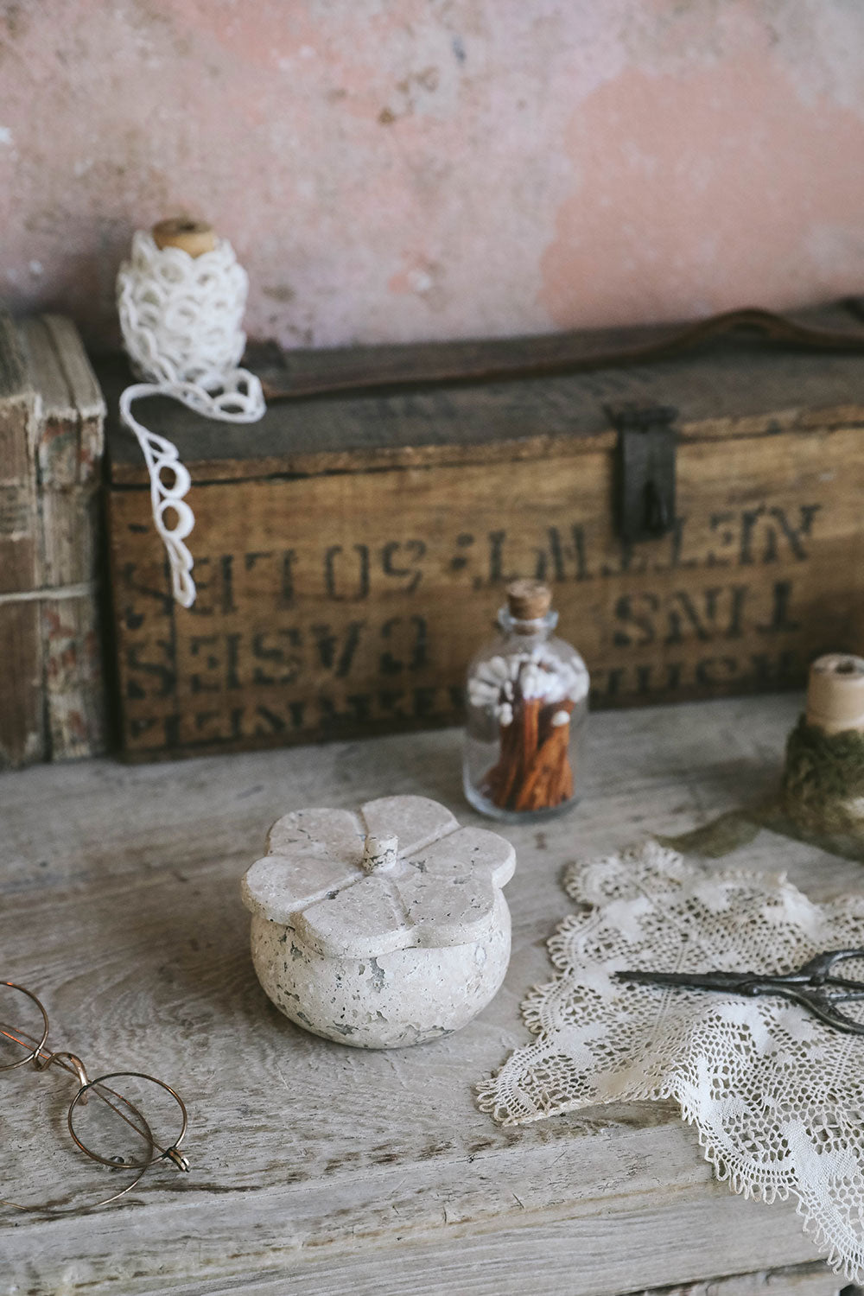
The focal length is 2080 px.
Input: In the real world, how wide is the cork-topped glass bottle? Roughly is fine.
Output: Roughly 53 millimeters.
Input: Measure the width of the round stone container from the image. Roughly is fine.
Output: Roughly 100 millimeters.
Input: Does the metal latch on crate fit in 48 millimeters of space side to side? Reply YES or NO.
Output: YES
